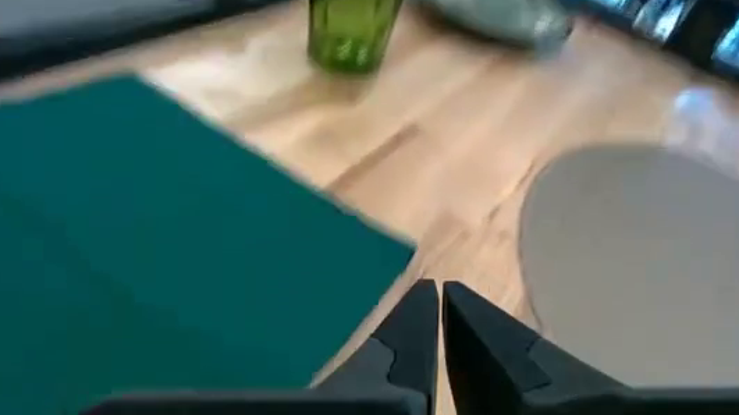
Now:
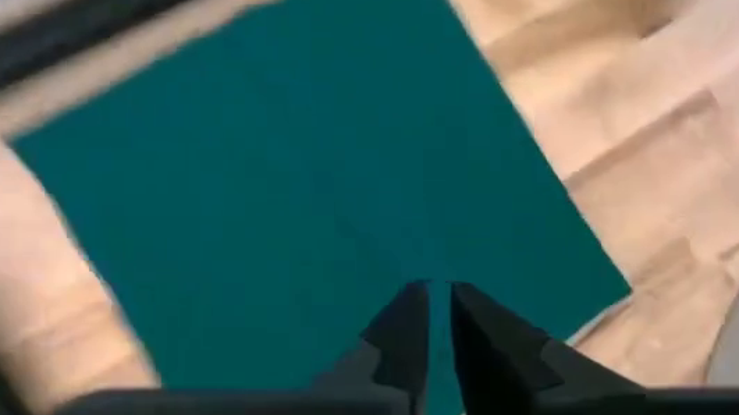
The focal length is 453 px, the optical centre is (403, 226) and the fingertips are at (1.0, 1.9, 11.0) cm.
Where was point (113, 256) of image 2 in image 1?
out of view
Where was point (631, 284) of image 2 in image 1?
[417, 253]
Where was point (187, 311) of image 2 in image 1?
out of view
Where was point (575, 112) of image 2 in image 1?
[311, 150]
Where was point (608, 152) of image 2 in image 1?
[350, 169]
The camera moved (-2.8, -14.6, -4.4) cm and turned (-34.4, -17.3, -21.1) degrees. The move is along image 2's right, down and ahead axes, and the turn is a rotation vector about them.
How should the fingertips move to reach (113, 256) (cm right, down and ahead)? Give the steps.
Match in image 1: out of view, so can't triangulate
Depth by eye: about 22.1 cm
Right of the camera: about -14.4 cm
Down from the camera: about 1.5 cm
From the fingertips = (right, down, depth) - fingertips = (-14.4, 1.5, 22.1) - (1.0, 1.9, 11.0) = (-15.4, -0.4, 11.1) cm
Is that point where the fingertips would close? no
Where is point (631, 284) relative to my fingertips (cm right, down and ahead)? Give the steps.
Match in image 1: (417, 253)
Lens distortion: small
With the camera's turn undone = (417, 253) rotated by (34.4, 17.3, 21.1) degrees = (620, -14)
Parallax in y = -14 - 284 = -298 px
Pixels from centre = -14 - 226 = -240 px
Depth = (focal length * move down - pixels from centre * move ahead) / parallax = (453 * (-14.6) - (-240) * (-4.4)) / (-298) = (-6613.8 - 1056) / (-298) = -7669.8 / (-298) = 25.7 cm
Right of the camera = (x - centre x) * depth / focal length = (631 - 403) * 25.7 / 453 = 12.9 cm
Down from the camera = (y - centre y) * depth / focal length = (284 - 226) * 25.7 / 453 = 3.3 cm
From the fingertips = (right, down, depth) - fingertips = (12.9, 3.3, 25.7) - (1.0, 1.9, 11.0) = (11.9, 1.4, 14.7) cm
Is that point where the fingertips would close? no
